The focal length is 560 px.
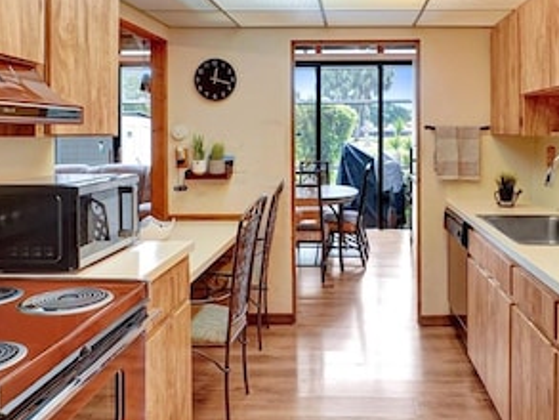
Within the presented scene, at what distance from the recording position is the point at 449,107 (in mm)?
3887

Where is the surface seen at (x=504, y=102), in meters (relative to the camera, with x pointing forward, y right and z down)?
(3.43, 1.48, -0.70)

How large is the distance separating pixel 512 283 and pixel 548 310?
0.45 m

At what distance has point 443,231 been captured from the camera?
3.99 meters

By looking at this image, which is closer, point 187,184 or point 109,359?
point 109,359

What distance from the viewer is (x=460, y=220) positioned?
345 centimetres

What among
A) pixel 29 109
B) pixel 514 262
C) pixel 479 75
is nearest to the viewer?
pixel 29 109

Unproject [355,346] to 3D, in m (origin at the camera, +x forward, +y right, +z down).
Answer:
(3.73, 0.52, 0.87)

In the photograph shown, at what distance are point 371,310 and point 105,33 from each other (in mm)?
2909

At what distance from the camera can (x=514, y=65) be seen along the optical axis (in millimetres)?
3184

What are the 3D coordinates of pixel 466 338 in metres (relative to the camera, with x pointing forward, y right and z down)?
(3.52, 1.20, 0.80)

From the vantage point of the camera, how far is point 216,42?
4067 millimetres

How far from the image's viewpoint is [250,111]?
4.10 metres

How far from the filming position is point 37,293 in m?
1.98

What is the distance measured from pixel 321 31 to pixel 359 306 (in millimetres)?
2183

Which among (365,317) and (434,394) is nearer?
(434,394)

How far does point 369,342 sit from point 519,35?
2188 millimetres

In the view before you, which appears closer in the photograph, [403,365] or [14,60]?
[14,60]

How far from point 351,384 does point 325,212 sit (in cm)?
280

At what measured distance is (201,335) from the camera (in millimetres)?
2831

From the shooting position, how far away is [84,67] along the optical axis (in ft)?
7.67

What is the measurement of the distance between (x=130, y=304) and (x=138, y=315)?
64 millimetres

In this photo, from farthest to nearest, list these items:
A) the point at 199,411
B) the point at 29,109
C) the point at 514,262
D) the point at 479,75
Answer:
1. the point at 479,75
2. the point at 199,411
3. the point at 514,262
4. the point at 29,109
